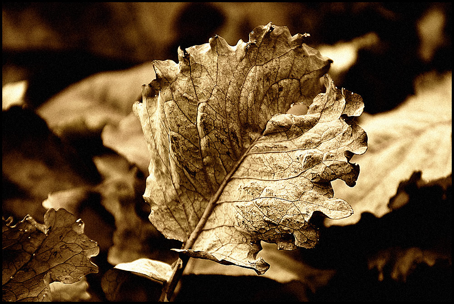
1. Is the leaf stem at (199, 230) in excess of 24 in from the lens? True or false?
false
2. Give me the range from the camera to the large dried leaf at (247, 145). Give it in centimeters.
25.1
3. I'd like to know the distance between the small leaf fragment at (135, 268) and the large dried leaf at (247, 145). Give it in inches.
2.6
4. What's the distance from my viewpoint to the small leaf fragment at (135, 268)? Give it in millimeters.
243
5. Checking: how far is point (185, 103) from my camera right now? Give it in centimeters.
24.3
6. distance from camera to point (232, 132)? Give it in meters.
0.248
